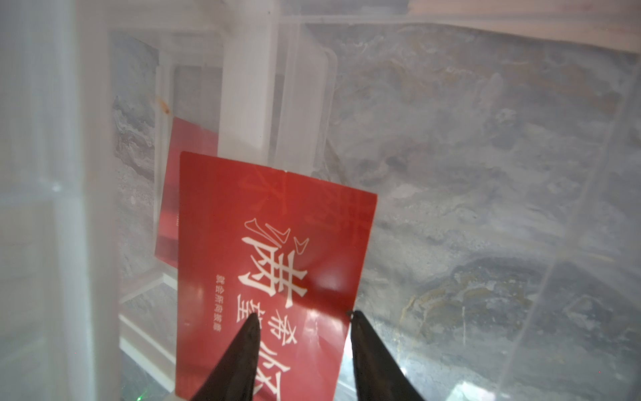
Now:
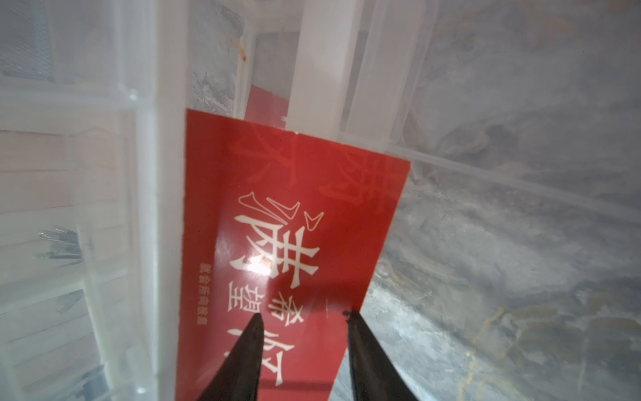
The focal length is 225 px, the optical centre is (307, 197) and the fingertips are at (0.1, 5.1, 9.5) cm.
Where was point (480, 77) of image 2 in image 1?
[378, 119]
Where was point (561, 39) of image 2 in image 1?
[424, 96]
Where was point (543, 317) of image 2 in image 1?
[437, 297]
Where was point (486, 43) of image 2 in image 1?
[378, 94]
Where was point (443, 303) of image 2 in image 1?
[372, 301]
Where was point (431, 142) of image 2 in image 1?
[349, 170]
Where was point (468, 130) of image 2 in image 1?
[374, 160]
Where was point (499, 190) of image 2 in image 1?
[400, 206]
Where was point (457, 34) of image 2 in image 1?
[358, 85]
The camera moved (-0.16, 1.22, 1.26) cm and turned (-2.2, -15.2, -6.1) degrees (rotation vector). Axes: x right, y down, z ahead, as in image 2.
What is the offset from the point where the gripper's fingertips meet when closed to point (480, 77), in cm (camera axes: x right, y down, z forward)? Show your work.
In image 1: (378, 119)
Lens distortion: small
Without the rotation = (378, 119) rotated by (2.2, 15.2, 6.1) degrees = (463, 110)
Shift in y = 110 - 77 = 33 px
Pixels from centre = 110 - 197 = -87 px
Depth = (focal length * move down - pixels from centre * move ahead) / shift = (225 * 1.22 - (-87) * 1.26) / 33 = (274.5 - (-109.62)) / 33 = 384.12 / 33 = 11.6 cm
Right of the camera ~ 9.0 cm
Down from the camera ~ -5.8 cm
From the fingertips = (right, down, depth) - fingertips = (9.0, -5.8, 11.6) - (0.1, 5.1, 9.5) = (8.9, -10.9, 2.1) cm
Between the fingers? no
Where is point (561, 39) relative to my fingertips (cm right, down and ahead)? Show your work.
In image 1: (424, 96)
Lens distortion: small
Without the rotation = (424, 96) rotated by (2.2, 15.2, 6.1) degrees = (532, 82)
Shift in y = 82 - 39 = 43 px
Pixels from centre = 82 - 197 = -115 px
Depth = (focal length * move down - pixels from centre * move ahead) / shift = (225 * 1.22 - (-115) * 1.26) / 43 = (274.5 - (-144.9)) / 43 = 419.4 / 43 = 9.8 cm
Right of the camera ~ 11.2 cm
Down from the camera ~ -6.4 cm
From the fingertips = (right, down, depth) - fingertips = (11.2, -6.4, 9.8) - (0.1, 5.1, 9.5) = (11.1, -11.5, 0.3) cm
Between the fingers? no
